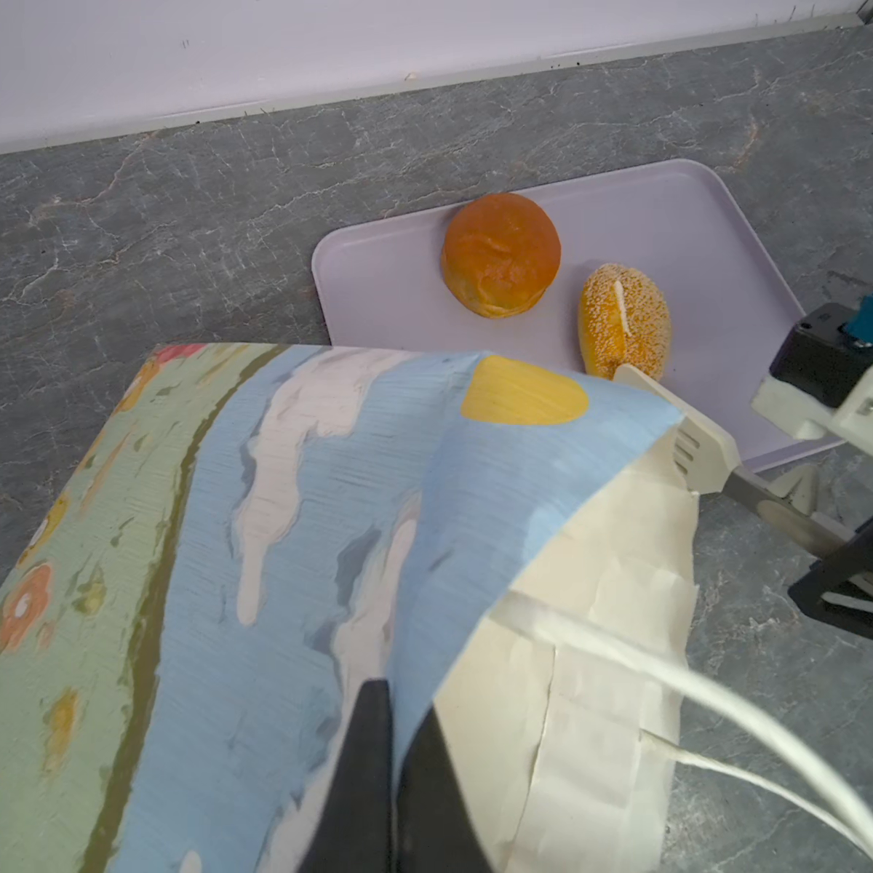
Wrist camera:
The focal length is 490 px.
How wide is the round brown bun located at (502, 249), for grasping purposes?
3.4 inches

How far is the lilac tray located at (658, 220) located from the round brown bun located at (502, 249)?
7.0 inches

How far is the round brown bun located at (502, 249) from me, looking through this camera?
14.4 inches

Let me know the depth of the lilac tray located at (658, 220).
17.2 inches

